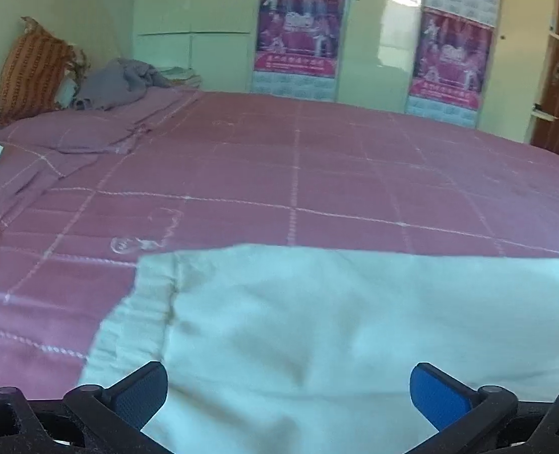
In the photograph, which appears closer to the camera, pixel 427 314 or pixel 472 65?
pixel 427 314

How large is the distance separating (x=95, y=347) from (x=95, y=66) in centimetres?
123.9

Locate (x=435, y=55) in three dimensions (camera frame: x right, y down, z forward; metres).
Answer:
(0.738, -0.857, 1.599)

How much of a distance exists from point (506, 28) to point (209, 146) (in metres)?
1.717

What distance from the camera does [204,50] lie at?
1645 millimetres

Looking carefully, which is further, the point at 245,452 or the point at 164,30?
the point at 164,30

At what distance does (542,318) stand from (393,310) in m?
0.195

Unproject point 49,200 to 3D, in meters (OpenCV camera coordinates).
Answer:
(-0.354, -0.052, 0.507)

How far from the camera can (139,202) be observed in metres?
0.507

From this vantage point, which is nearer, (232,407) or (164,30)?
(232,407)

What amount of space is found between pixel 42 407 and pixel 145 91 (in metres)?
1.112

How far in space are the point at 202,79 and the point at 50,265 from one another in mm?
1536

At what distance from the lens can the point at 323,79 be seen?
1.703 metres

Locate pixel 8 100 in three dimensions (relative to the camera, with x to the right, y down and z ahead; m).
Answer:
(-0.639, -0.325, 0.694)

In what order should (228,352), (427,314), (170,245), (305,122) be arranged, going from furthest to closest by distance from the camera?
(305,122)
(170,245)
(427,314)
(228,352)

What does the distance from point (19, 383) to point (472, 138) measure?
123.8 centimetres

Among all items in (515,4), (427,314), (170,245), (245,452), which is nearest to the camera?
(245,452)

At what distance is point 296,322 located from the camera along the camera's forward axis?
32.3 cm

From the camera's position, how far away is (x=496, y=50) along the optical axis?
1542 millimetres

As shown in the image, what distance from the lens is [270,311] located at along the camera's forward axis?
326 mm

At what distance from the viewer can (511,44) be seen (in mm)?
1509

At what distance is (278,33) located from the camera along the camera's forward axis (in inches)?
62.95

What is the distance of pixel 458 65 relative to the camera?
1.609 metres
